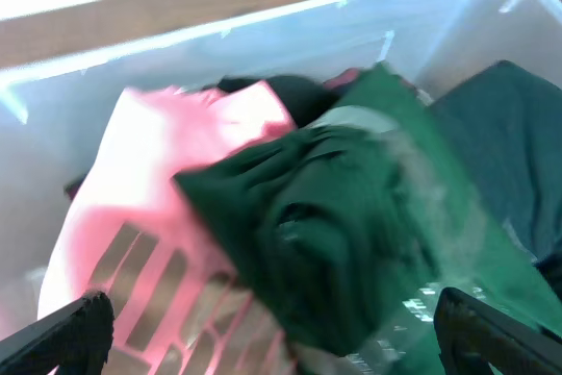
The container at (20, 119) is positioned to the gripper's left.
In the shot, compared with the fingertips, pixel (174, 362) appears lower.
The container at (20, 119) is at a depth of 17.9cm.
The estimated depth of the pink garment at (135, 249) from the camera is 14.8cm.
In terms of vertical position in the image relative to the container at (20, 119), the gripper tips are further down.
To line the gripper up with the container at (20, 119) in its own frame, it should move 13.1cm left and 2.6cm up.
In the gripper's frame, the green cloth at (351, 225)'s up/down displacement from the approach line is 0.1cm up.
